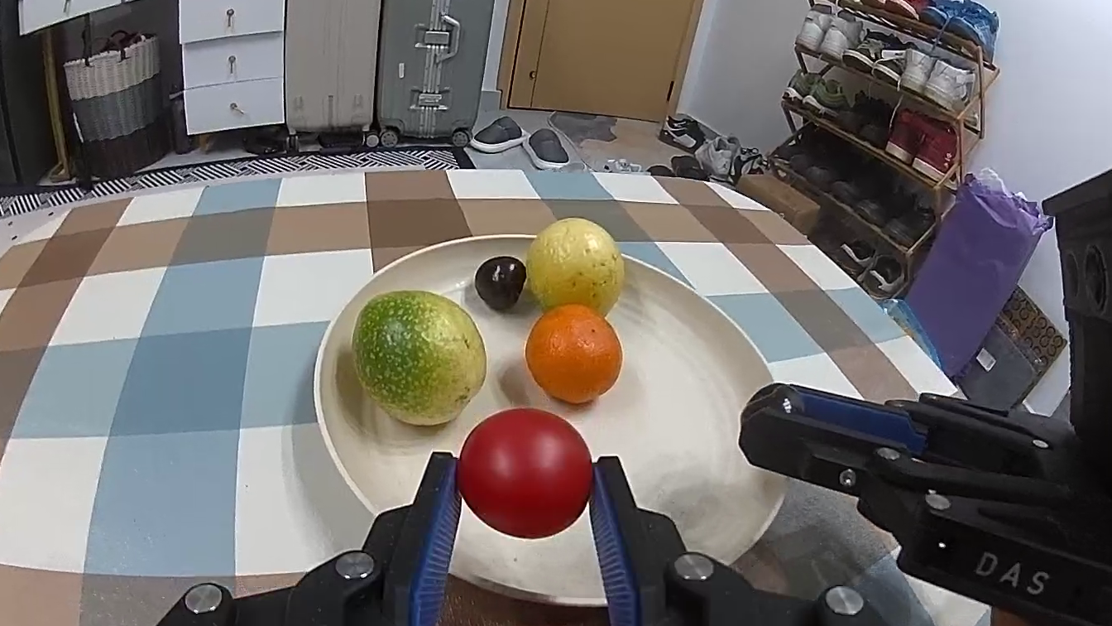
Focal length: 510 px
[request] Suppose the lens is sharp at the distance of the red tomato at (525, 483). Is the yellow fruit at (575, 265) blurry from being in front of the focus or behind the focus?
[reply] behind the focus
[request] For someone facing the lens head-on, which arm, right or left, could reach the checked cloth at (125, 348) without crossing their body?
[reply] right
